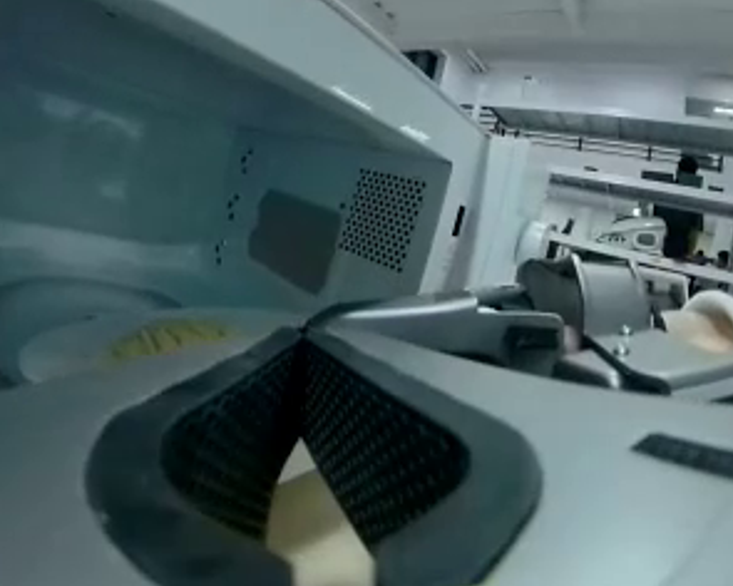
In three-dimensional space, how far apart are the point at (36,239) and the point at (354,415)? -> 32.9 centimetres
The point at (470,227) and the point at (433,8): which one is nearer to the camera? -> The point at (470,227)
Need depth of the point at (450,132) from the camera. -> 21.1 centimetres
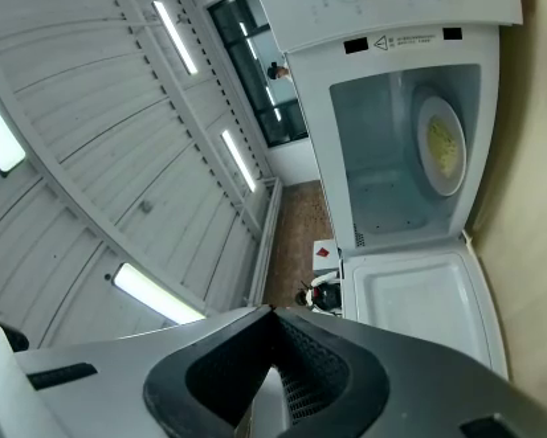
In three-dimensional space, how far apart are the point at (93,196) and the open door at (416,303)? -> 209.9 centimetres
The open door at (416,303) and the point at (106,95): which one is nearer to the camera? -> The open door at (416,303)
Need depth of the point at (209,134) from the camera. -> 299.1 centimetres
